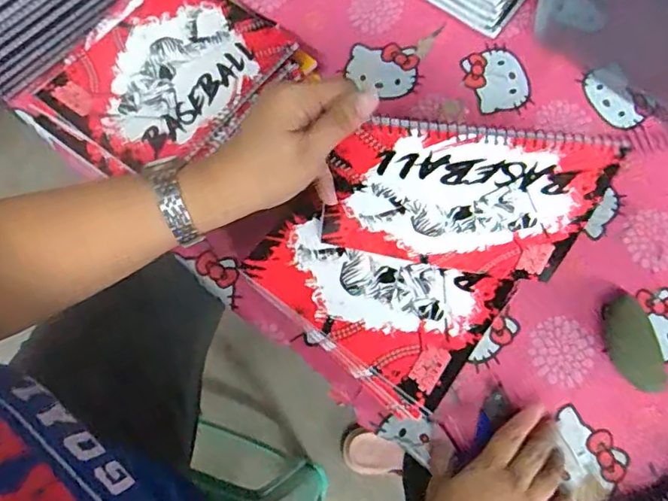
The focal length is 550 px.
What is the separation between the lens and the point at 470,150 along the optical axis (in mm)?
371

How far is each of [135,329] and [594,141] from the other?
1.477 feet

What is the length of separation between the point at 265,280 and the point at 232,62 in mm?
216

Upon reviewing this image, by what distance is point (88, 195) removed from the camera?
1.134 ft

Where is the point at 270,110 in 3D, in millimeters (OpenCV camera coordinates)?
(-39, -87, 343)

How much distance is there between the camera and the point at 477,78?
621 millimetres

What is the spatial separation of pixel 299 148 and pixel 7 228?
0.593ft

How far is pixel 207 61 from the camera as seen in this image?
52.5cm

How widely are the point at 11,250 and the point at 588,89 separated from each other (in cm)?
58.6

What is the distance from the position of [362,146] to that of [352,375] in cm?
22.3

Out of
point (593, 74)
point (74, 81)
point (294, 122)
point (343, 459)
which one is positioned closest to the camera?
point (294, 122)

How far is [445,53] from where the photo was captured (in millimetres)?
626

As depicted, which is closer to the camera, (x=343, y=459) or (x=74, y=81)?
(x=74, y=81)

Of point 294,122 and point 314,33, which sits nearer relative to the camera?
point 294,122

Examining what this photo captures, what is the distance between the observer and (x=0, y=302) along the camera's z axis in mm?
331

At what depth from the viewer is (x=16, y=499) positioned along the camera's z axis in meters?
0.225

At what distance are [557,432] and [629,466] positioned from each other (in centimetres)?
6.8

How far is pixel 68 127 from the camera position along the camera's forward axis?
50.9 centimetres

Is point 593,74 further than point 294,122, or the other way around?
point 593,74

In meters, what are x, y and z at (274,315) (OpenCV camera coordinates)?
(-0.057, 0.062, 0.525)

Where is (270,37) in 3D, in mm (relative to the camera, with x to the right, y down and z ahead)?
(-62, -206, 538)

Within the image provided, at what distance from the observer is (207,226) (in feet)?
1.196

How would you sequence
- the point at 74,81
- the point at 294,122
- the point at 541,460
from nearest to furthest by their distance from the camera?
the point at 294,122 → the point at 541,460 → the point at 74,81
